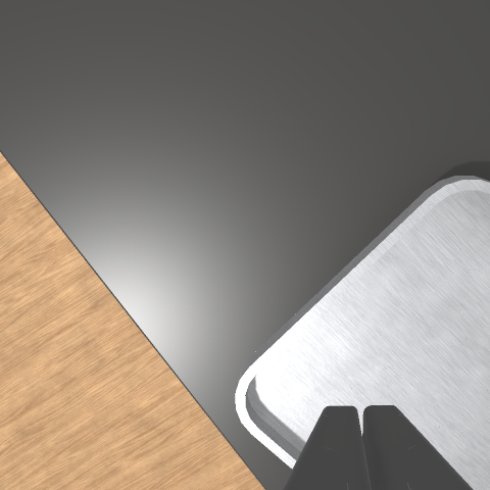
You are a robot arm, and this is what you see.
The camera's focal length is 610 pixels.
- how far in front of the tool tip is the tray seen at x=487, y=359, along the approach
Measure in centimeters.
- approximately 26.1 cm
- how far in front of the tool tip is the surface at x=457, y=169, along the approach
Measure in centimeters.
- approximately 26.3 cm
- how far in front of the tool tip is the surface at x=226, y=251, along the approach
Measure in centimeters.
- approximately 26.3 cm
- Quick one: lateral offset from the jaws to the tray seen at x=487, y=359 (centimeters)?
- 10.8 cm right
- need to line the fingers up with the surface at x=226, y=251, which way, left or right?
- left
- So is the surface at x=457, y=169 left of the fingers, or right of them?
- right
